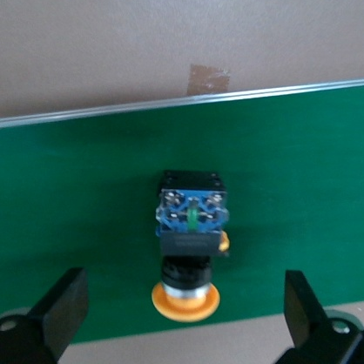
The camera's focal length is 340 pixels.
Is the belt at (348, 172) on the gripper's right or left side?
right
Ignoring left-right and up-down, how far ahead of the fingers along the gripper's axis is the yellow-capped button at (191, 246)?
0.5 centimetres
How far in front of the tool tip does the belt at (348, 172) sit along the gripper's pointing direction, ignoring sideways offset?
4.2 centimetres
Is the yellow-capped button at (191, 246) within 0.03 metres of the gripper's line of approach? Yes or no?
yes
